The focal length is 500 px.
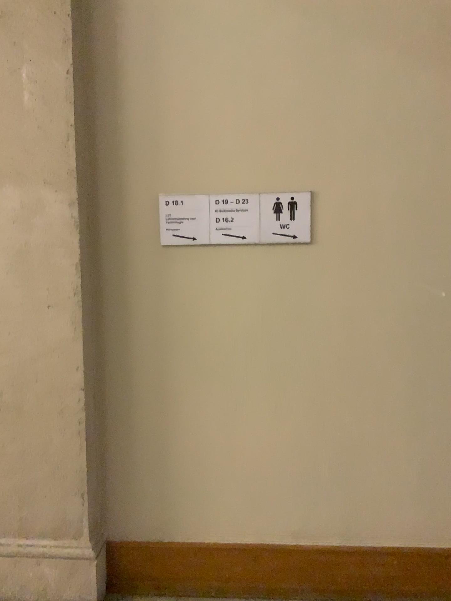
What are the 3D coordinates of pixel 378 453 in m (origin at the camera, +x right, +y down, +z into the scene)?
(0.66, 0.68, 2.14)

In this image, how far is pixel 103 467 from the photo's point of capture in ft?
7.30

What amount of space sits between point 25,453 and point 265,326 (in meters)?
1.15

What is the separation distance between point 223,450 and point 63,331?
33.7 inches

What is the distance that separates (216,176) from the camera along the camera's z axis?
2090mm

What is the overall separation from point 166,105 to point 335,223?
857 mm

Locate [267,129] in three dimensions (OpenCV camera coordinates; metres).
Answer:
(0.18, -0.68, 2.05)

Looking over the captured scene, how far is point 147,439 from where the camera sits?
86.8 inches

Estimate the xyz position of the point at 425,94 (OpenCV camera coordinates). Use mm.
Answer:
(803, -801, 1995)

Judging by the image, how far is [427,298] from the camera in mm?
2059

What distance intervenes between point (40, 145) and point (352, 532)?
6.85 feet

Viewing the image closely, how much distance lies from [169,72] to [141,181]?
46 cm

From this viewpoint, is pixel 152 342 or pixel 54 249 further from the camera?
pixel 152 342

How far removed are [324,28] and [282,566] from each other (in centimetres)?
227

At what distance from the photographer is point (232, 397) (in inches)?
85.1

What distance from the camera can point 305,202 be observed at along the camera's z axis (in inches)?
81.4

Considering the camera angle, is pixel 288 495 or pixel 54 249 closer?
pixel 54 249

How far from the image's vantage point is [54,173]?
1.99 meters

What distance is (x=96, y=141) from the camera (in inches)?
82.6

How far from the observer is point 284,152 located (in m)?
2.06
